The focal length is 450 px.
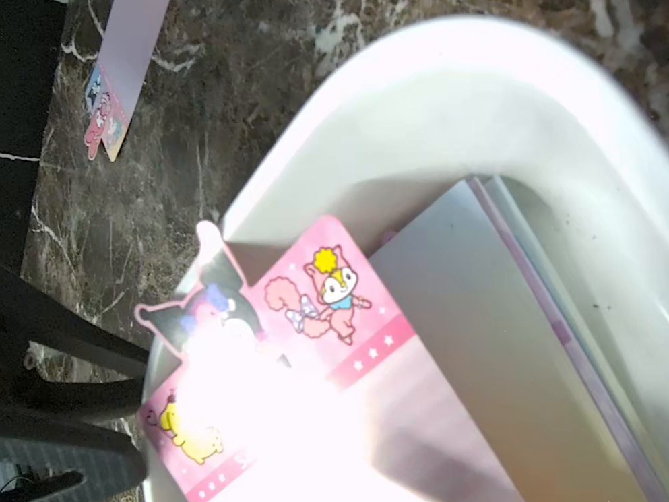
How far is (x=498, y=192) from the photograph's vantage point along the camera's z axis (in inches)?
4.83

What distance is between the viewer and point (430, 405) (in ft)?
0.340

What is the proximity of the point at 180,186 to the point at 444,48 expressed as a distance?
0.248 metres

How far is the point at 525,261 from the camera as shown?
117 millimetres

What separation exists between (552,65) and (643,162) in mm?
21

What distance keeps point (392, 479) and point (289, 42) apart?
0.191 m

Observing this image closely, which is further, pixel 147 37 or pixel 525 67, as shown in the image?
pixel 147 37

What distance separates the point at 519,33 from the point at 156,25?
1.060 feet

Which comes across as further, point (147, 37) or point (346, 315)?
point (147, 37)

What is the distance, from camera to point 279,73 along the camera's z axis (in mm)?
234

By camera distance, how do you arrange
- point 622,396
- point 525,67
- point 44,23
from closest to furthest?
point 525,67 → point 622,396 → point 44,23

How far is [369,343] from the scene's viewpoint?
108 millimetres

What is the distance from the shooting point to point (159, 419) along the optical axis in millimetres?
136

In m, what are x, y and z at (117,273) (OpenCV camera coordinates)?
(-0.155, 0.018, 0.373)

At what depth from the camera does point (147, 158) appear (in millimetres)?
344

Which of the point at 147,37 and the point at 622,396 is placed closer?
the point at 622,396

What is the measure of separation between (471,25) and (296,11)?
0.167m

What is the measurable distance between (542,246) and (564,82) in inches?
2.24

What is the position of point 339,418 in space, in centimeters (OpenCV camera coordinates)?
(0.2, 4.0, 11.4)

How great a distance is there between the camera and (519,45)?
7.5 cm

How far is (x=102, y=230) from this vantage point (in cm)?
39.9

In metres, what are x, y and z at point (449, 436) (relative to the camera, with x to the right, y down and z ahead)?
(0.028, 0.042, 0.102)

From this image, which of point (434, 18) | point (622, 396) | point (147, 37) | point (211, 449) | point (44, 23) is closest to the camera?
point (622, 396)
